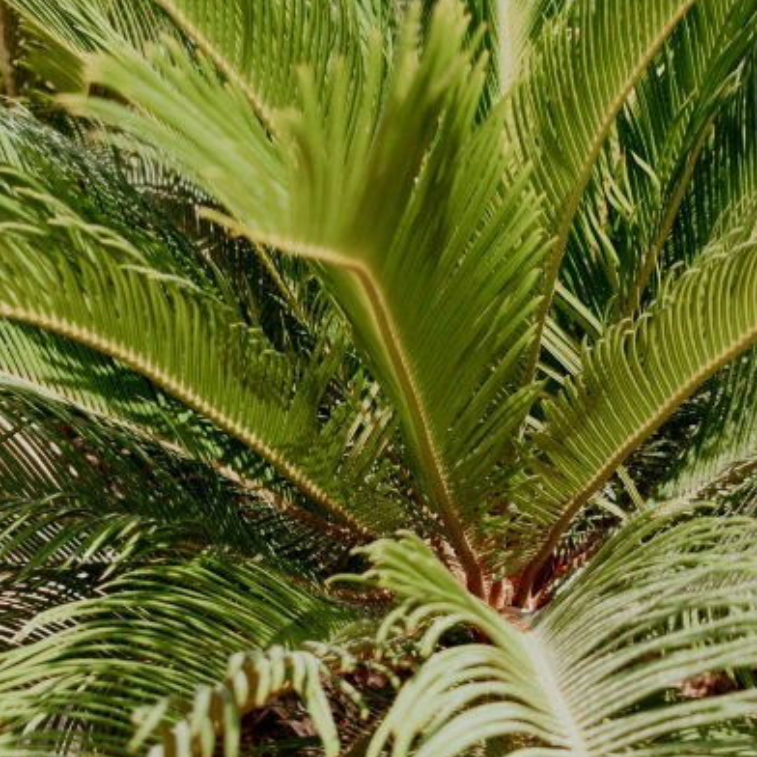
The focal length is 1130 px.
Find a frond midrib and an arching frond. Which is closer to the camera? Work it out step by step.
Frond midrib: at (141, 367), depth ~ 100.9 cm
Arching frond: at (383, 234), depth ~ 77.1 cm
Depths: 77.1 < 100.9
Closer: arching frond
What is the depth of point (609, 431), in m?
1.114
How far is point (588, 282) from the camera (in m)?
1.434
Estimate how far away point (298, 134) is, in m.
0.660
